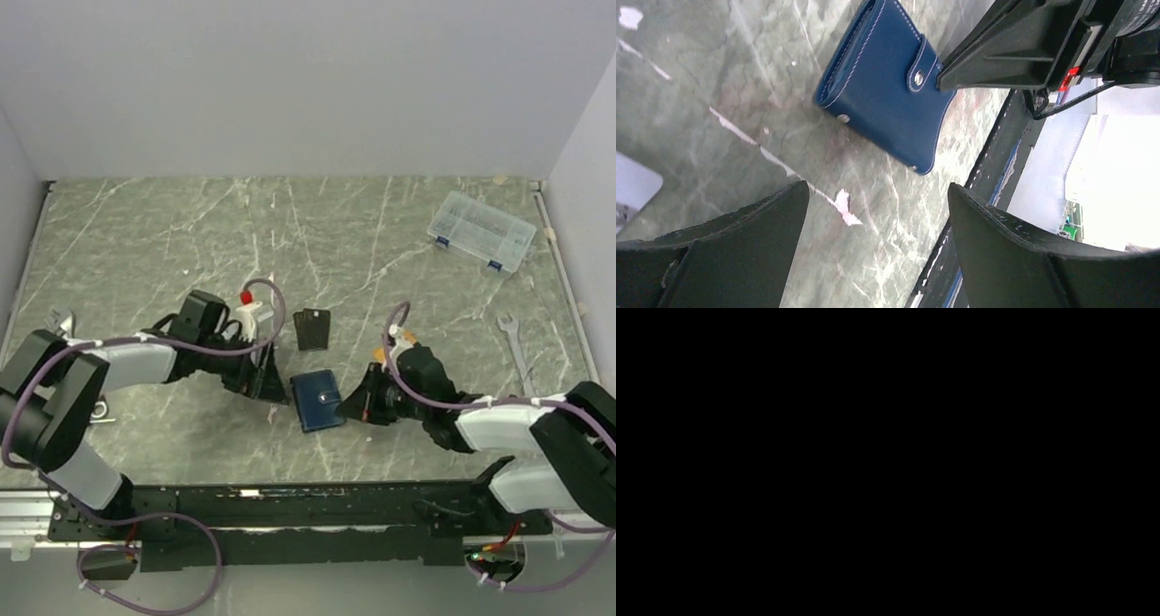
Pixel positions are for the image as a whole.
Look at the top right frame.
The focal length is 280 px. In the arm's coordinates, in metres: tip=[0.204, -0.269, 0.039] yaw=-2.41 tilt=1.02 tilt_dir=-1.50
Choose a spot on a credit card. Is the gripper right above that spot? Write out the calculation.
Credit card: at (634, 185)
Spot straight below the gripper: (840, 178)
Error right in the image ≈ -0.095 m
Error up in the image ≈ 0.014 m (as if seen from straight overhead; perspective puts the point's pixel below the landing spot)
Image right, in the arm's axes = (cos(yaw), sin(yaw)) = (cos(-2.41), sin(-2.41)) = (-0.744, -0.668)
Image up, in the arm's axes = (-sin(yaw), cos(yaw)) = (0.668, -0.744)
Move = error right × image right + error up × image up = -0.095 × (-0.744, -0.668) + 0.014 × (0.668, -0.744) = (0.080, 0.053) m
Target = tip + move = (0.204, -0.269) + (0.080, 0.053) = (0.284, -0.216) m
Distance to move = √(0.080² + 0.053²) = 0.096 m
Lined up (within 0.02 m)? 0.096 ≥ 0.02, so no
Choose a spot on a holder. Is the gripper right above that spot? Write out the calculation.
Holder: at (882, 84)
Spot straight below the gripper: (840, 178)
Error right in the image ≈ 0.017 m
Error up in the image ≈ 0.056 m
Image right, in the arm's axes = (cos(yaw), sin(yaw)) = (cos(-2.41), sin(-2.41)) = (-0.744, -0.668)
Image up, in the arm's axes = (-sin(yaw), cos(yaw)) = (0.668, -0.744)
Move = error right × image right + error up × image up = 0.017 × (-0.744, -0.668) + 0.056 × (0.668, -0.744) = (0.025, -0.053) m
Target = tip + move = (0.204, -0.269) + (0.025, -0.053) = (0.229, -0.322) m
Distance to move = √(0.025² + (-0.053)²) = 0.059 m
Lined up (within 0.02 m)? 0.059 ≥ 0.02, so no
